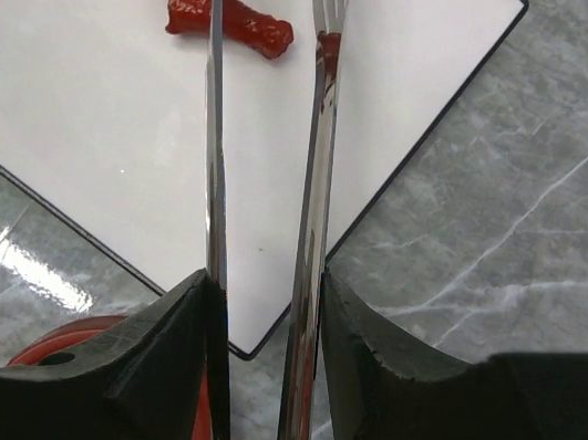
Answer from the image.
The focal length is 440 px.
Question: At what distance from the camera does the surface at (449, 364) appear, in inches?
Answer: 2.8

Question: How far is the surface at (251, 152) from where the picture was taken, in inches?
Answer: 8.1

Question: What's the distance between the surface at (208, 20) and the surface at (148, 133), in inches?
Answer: 2.2

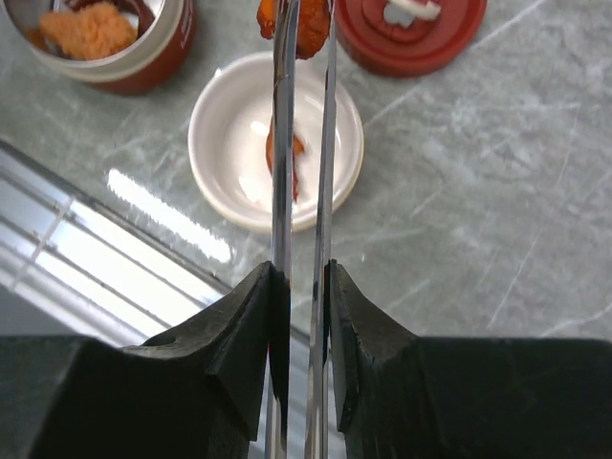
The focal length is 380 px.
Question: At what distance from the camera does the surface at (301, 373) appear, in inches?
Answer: 11.6

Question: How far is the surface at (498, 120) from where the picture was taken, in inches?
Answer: 11.4

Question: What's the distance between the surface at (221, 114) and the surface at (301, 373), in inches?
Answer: 8.0

